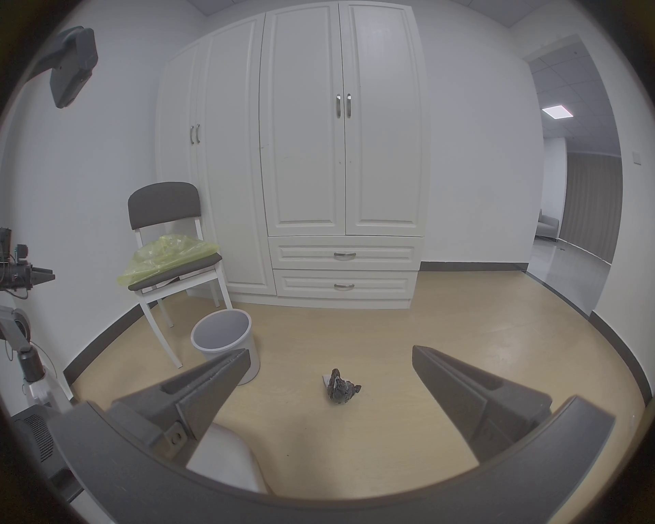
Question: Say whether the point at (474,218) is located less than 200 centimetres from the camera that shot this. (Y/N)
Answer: Y

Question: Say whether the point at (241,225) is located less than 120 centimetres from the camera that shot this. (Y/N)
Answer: Y

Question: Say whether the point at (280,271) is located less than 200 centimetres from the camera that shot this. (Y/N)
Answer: Y

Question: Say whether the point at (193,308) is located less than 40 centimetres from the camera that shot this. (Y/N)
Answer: N

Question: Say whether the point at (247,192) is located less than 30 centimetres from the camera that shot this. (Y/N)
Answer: N

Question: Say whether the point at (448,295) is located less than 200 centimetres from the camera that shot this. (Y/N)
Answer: Y

